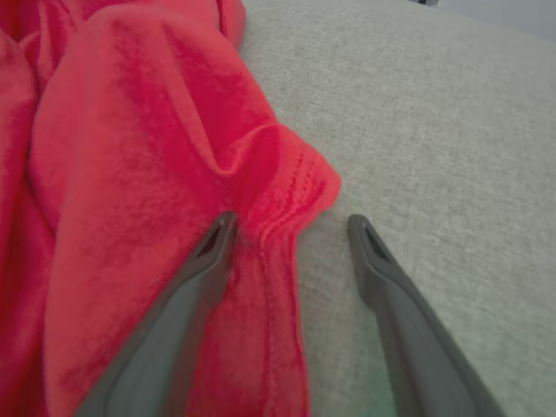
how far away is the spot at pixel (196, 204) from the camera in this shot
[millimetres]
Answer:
98 millimetres.
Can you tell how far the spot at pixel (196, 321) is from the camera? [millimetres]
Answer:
71 millimetres.
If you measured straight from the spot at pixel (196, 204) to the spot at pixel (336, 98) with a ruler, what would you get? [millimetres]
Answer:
82 millimetres.
